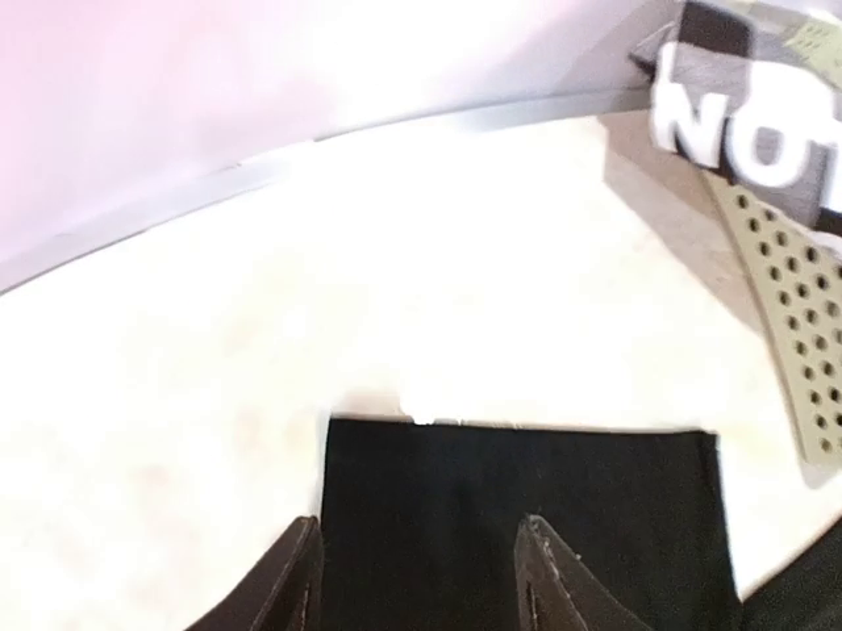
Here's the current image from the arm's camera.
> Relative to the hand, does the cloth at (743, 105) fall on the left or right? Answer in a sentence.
With the gripper as reference, the cloth at (743, 105) sits to the right.
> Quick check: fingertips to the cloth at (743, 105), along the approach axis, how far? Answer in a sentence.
The gripper's remaining advance to be level with the cloth at (743, 105) is 10.0 centimeters.
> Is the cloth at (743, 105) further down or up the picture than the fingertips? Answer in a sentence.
In the picture, the cloth at (743, 105) appears further up.
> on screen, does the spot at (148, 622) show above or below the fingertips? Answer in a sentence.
In the photo, the spot at (148, 622) is below the fingertips.
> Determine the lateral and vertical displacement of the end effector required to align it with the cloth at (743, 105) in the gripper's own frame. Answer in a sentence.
To line the gripper up with the cloth at (743, 105) in its own frame, it should move 13.5 centimeters right and 10.5 centimeters up.
